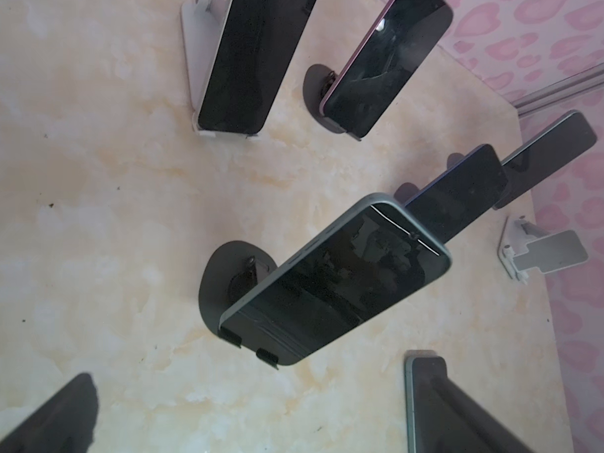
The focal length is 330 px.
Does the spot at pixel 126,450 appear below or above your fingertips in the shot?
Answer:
In the shot, the spot at pixel 126,450 is below the fingertips.
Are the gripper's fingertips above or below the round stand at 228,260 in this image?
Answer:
The gripper's fingertips appear below the round stand at 228,260 in the image.
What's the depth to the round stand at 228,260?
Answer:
Along the camera's viewing axis, the round stand at 228,260 is 11.8 in out.
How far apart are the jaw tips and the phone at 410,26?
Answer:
The distance separating the phone at 410,26 from the fingertips is 14.0 in.
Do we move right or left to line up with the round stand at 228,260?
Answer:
Compared with the jaws, the round stand at 228,260 is off to the left.
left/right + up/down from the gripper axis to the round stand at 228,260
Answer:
The sideways and vertical offset from the gripper's axis to the round stand at 228,260 is 0.9 in left and 3.5 in down.
